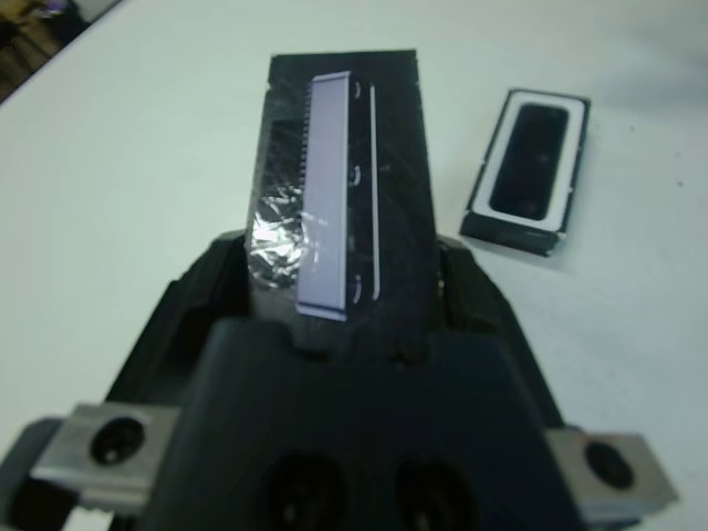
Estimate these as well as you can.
Q: Does the lid have a width larger than 12 cm? Yes or no?
A: no
Q: What's the distance from my viewpoint to the box in cm? Tell me briefly.
A: That's 19.6 cm.
Q: How far away from the viewer does the lid sit in cm? Tell me briefly.
A: That's 9.7 cm.
